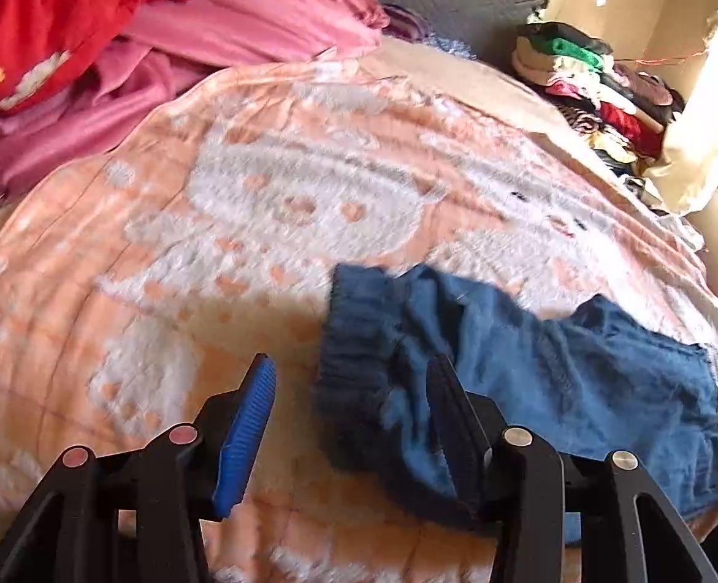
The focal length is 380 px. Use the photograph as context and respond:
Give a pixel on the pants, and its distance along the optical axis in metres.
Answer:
(564,373), 0.243 metres

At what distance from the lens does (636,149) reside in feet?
4.97

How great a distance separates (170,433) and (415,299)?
0.479 feet

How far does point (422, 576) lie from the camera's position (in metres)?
0.16

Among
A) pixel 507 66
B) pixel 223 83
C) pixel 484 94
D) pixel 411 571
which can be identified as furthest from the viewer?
pixel 507 66

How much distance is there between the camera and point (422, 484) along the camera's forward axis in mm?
155

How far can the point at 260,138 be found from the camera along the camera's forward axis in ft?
1.16

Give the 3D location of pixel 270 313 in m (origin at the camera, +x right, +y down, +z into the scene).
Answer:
(-0.055, 0.014, 0.228)

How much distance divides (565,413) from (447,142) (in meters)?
0.44

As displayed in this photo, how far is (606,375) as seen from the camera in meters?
0.25

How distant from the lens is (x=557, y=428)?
0.22m

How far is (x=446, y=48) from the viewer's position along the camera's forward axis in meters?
1.59

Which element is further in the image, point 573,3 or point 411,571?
point 573,3

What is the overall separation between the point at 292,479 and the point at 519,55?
2.27 metres

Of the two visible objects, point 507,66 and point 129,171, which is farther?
point 507,66

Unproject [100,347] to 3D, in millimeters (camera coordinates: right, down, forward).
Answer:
(-142, 33, 172)

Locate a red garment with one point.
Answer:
(12, 18)

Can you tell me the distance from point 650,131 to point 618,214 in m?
1.57

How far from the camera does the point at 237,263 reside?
0.825 feet
